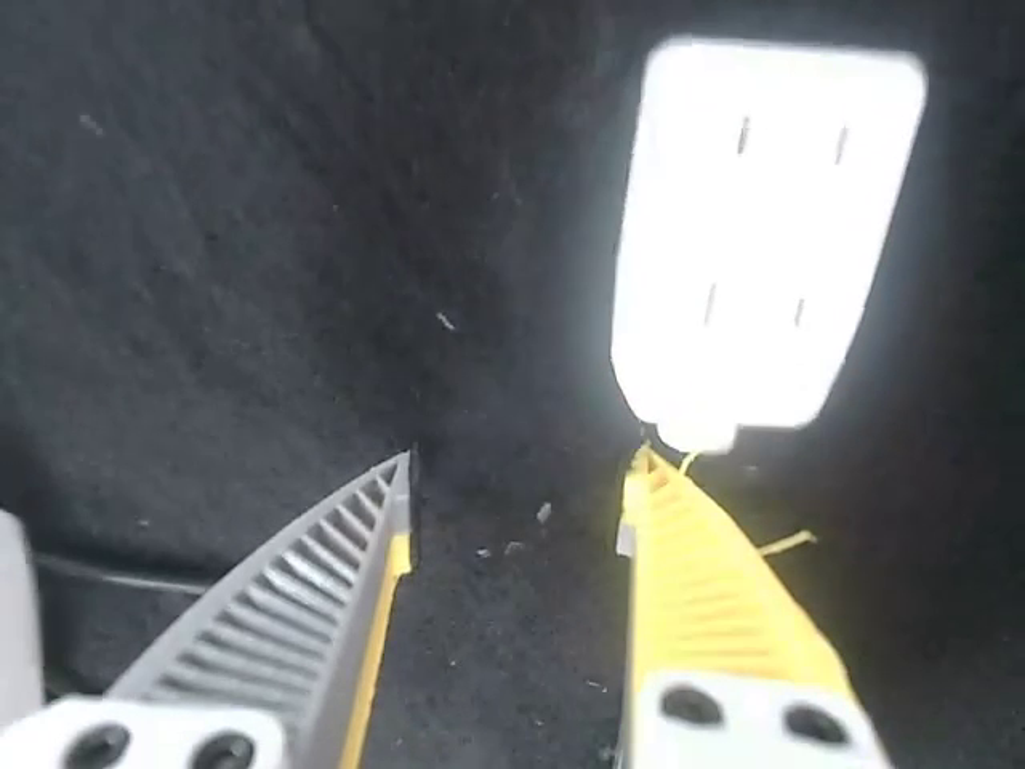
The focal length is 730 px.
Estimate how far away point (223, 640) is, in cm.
8.5
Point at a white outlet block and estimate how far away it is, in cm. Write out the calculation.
Pixel: (774, 148)
Edges: (728, 447), (791, 47)
Apparent size = √((791 − 728)² + (447 − 47)²) = 405 px
True size ≈ 6.4 cm
Distance = focal length × true size / apparent size = 730 × 6.4 / 405 = 11.5 cm
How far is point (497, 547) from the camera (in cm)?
13.8
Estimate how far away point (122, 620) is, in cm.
14.5
